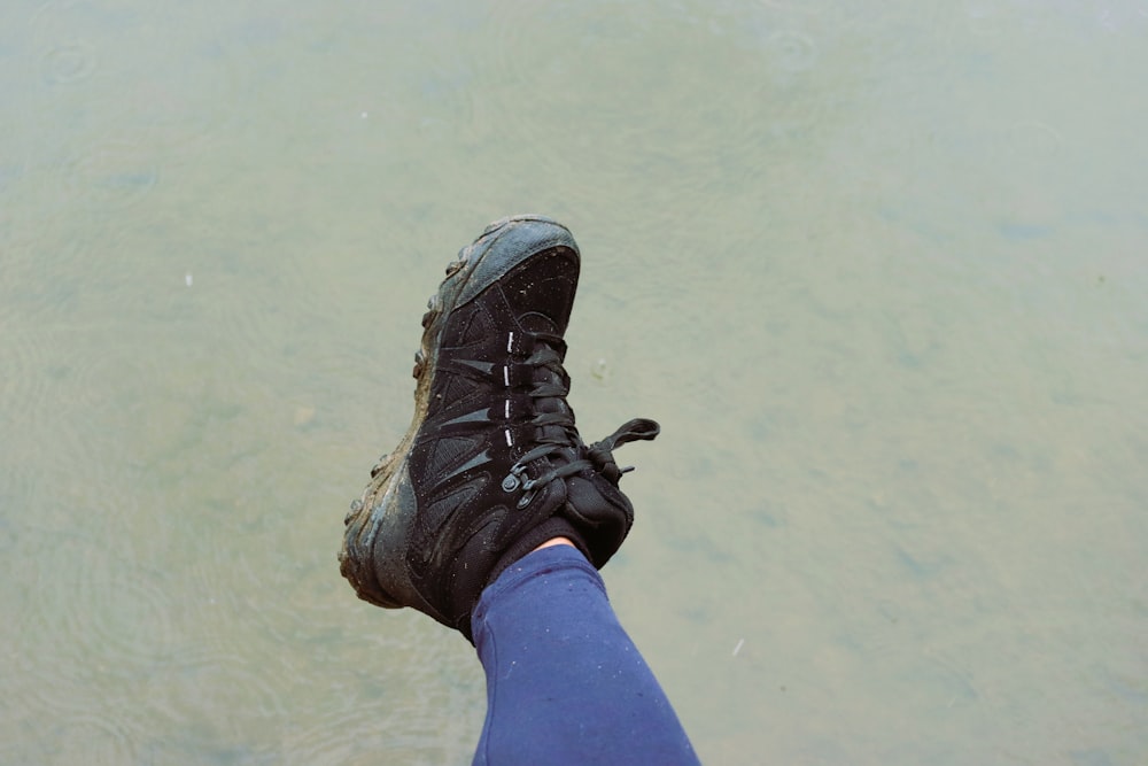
Q1. From the camera, how far is the black hiking shoe at column 487, row 436? Round it.
A1. About 107 centimeters from the camera.

Q2. Verify: the surface at column 1141, row 466 has smaller depth from the camera than the shoe sole at column 390, row 470. (yes/no)
A2. no

Q3. Give me the depth of the surface at column 689, row 610. Round it.
A3. 117 centimeters or so.

Q4. i need the depth for the surface at column 140, row 374
Round it.
A4. The camera is 122 centimeters from the surface at column 140, row 374.

Q5. From this vantage point, how far off is the surface at column 305, row 461? Round it.
A5. That's 119 centimeters.

Q6. For the log: distance between the shoe sole at column 390, row 470 and the black hiking shoe at column 487, row 436? Round it.
A6. Straight line: 7 centimeters.

